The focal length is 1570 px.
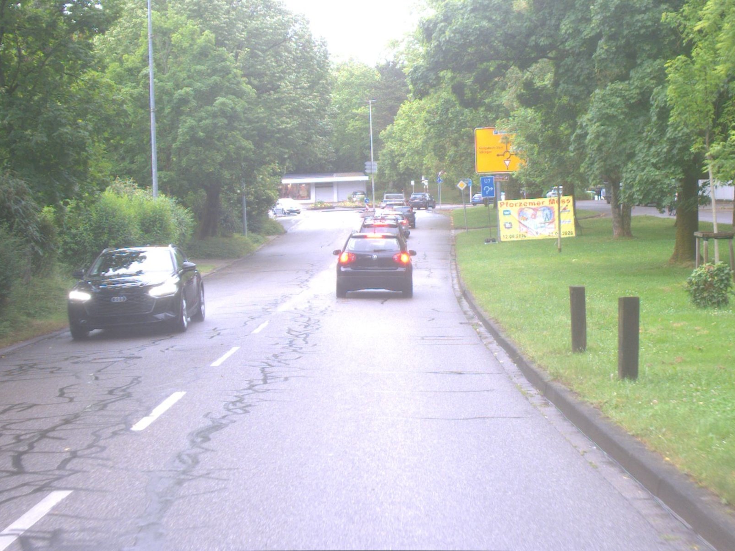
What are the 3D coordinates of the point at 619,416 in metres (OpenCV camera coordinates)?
(1.91, 1.06, 11.89)

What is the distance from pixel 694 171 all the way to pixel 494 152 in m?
34.7

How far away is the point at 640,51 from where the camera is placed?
137 ft

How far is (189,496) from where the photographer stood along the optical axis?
930 cm

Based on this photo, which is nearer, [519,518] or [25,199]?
[519,518]

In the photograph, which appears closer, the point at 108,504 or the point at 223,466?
the point at 108,504

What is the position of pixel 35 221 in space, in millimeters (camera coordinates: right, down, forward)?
(-5849, -956, 27730)

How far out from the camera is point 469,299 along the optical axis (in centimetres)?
3364

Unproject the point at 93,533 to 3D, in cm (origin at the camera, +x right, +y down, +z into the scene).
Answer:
(-141, 132, 810)

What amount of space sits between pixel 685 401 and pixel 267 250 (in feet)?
205

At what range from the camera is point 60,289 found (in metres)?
31.9

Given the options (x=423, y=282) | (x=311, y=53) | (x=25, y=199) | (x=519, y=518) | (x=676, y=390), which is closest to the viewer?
(x=519, y=518)

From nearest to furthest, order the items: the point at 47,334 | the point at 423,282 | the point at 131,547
1. the point at 131,547
2. the point at 47,334
3. the point at 423,282

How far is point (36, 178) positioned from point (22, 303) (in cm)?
276

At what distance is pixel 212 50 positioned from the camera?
2204 inches

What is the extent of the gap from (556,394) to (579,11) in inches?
1090

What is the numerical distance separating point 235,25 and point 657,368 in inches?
1954

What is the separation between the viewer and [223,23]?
207 ft

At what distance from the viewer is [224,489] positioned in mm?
9439

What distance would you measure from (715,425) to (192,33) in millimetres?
47603

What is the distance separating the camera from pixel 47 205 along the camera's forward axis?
92.8 ft

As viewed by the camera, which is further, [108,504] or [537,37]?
[537,37]

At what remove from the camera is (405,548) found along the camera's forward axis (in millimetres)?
7592
